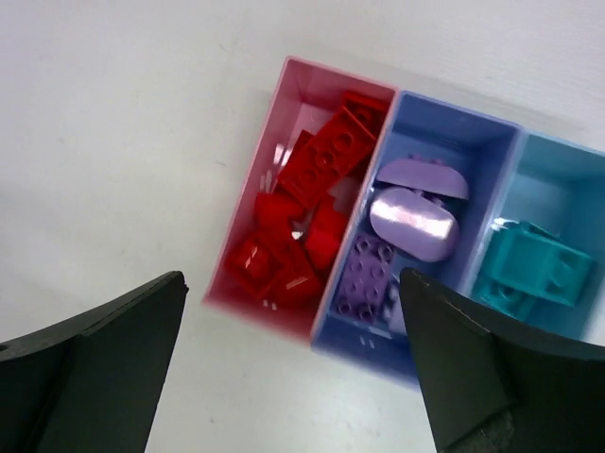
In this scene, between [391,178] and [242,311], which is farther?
[391,178]

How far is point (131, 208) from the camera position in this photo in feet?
1.057

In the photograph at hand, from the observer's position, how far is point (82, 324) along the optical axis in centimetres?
9.1

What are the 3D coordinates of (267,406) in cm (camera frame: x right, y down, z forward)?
(-3.1, 14.7, 30.8)

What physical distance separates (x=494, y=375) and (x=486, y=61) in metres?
0.284

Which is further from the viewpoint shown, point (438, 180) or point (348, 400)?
point (348, 400)

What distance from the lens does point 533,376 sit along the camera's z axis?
0.203 feet

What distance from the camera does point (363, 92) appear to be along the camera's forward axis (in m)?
0.242

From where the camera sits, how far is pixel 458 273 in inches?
9.13

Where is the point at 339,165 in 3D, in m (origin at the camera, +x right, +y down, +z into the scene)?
(0.023, -0.042, 0.246)

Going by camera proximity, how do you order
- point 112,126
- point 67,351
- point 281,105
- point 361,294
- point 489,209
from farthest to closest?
point 112,126
point 361,294
point 281,105
point 489,209
point 67,351

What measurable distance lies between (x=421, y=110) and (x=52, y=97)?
318mm

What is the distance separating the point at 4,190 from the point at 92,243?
0.330 ft

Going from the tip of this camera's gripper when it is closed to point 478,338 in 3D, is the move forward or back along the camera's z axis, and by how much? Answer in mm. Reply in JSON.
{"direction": "back", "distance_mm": 68}

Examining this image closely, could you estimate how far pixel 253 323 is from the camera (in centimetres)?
23.1

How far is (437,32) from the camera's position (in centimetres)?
29.1

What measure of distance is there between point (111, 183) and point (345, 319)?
0.232 m

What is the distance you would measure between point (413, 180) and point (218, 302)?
6.06 inches

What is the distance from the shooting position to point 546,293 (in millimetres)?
216

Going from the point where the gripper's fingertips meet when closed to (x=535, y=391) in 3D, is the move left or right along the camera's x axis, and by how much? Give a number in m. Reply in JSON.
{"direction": "right", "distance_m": 0.044}

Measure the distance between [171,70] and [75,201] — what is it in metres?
0.144

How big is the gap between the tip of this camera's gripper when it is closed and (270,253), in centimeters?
9.6

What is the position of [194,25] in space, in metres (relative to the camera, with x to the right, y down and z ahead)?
(-0.094, -0.174, 0.315)

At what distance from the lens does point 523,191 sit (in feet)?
0.917

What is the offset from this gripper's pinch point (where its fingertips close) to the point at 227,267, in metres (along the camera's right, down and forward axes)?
(-0.045, 0.006, 0.095)

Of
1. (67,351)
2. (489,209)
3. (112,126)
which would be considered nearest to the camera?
(67,351)

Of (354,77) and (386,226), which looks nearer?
(354,77)
